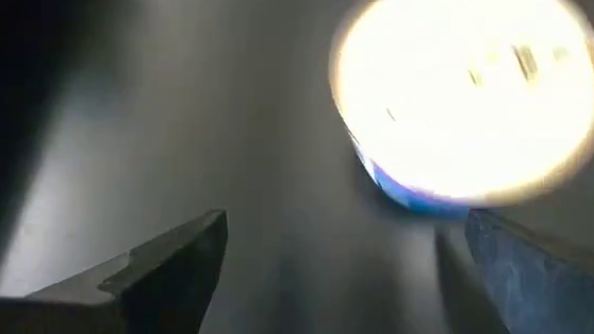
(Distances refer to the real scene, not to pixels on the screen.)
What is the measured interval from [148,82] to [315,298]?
0.14 m

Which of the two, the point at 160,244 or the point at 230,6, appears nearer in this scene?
the point at 160,244

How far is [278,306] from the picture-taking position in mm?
142

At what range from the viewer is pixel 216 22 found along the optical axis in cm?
19.2

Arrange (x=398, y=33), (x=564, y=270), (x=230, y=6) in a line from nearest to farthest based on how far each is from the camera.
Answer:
(x=564, y=270) → (x=398, y=33) → (x=230, y=6)

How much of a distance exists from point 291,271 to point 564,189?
115 millimetres

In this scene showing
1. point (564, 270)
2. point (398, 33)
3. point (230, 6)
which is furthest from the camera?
point (230, 6)

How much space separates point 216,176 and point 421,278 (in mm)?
100

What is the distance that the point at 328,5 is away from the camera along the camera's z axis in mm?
179

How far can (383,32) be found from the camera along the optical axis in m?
0.12

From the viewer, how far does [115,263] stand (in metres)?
0.07

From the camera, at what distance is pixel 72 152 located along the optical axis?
18.7cm

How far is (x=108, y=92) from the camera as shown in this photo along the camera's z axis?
19.4cm

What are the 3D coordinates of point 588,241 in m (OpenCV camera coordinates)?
(0.111, 0.029, 0.124)

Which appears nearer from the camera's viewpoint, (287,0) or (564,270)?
(564,270)

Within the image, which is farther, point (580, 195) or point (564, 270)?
point (580, 195)

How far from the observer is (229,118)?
173 millimetres

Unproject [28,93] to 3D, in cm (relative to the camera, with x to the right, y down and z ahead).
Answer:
(-15.5, -4.3, 20.6)

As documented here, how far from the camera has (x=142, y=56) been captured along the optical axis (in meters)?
0.20

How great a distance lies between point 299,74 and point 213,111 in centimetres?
4.7

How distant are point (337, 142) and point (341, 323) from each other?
7.6 cm

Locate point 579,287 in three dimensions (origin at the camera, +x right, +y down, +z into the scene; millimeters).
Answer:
(55, 23, 63)

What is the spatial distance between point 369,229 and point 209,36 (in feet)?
0.44
